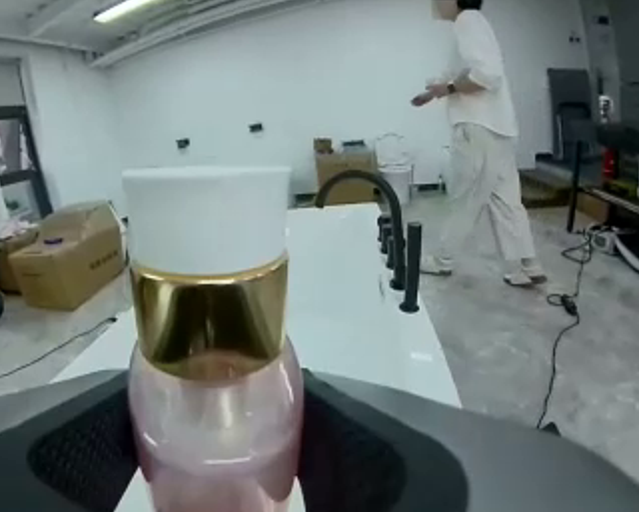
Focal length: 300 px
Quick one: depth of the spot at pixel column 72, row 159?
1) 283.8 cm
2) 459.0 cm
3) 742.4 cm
1)
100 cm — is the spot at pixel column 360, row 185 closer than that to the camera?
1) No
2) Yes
1)
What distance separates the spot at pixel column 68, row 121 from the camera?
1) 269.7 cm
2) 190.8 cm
1)
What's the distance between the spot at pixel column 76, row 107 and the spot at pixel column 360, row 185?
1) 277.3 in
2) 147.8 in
2)
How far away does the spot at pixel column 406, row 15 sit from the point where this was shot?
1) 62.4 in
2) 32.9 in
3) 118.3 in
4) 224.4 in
3)
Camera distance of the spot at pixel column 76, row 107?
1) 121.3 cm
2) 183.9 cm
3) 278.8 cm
3)
